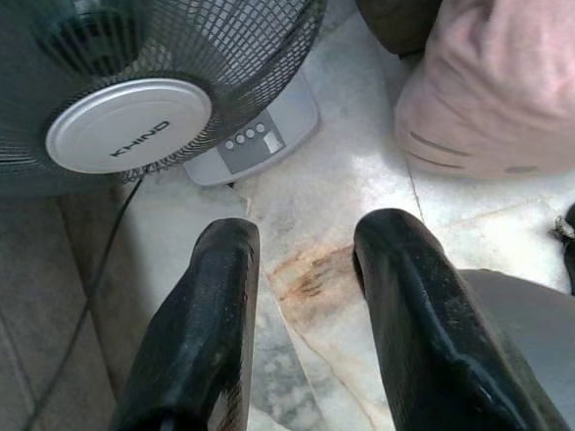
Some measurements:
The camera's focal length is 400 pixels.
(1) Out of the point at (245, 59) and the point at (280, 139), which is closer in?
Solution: The point at (245, 59).
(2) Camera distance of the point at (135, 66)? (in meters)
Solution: 0.197 m.
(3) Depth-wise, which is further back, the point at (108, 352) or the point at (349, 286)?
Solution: The point at (349, 286).
